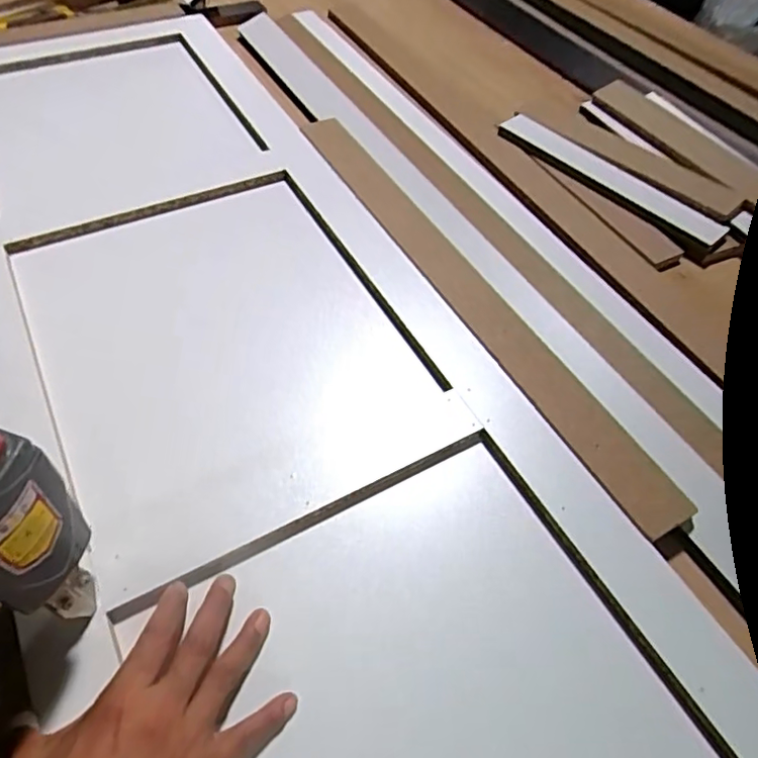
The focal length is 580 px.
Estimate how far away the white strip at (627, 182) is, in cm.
70.2
